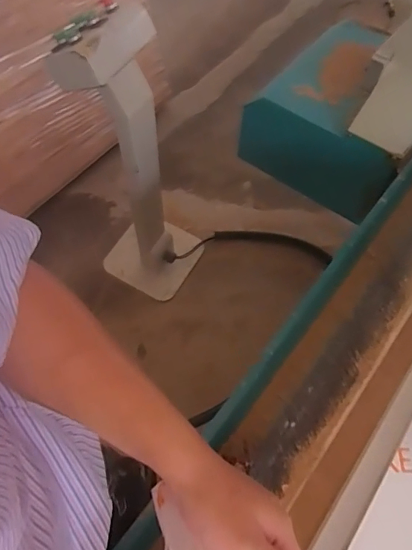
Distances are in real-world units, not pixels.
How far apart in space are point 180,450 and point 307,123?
0.780 m

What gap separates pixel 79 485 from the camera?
0.453m

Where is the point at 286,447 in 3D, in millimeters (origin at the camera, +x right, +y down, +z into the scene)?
(90, 193, 512)

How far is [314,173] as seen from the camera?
104.5 centimetres

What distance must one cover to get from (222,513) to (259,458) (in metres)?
0.207

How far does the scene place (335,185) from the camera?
103.9 cm

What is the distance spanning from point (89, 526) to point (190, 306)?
1.103 m

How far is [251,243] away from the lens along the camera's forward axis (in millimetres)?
1685

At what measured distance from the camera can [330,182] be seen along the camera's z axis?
103.9 cm

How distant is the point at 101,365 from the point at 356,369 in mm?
347

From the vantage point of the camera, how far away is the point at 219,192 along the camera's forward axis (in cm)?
179.8

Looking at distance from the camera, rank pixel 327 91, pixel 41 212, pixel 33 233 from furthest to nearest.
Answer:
pixel 41 212
pixel 327 91
pixel 33 233

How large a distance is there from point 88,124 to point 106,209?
345mm

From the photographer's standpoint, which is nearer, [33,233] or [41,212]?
[33,233]

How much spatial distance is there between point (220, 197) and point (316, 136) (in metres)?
0.868

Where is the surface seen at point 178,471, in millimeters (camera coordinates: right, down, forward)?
(-22, 143, 330)

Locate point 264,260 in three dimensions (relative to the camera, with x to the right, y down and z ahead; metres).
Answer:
(0.208, -0.063, 1.627)

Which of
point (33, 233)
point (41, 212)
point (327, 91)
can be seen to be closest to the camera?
point (33, 233)

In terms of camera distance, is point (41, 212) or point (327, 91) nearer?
point (327, 91)

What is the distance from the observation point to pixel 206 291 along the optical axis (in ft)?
5.164

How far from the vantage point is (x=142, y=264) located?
1.613 m

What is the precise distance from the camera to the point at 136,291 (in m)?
1.582
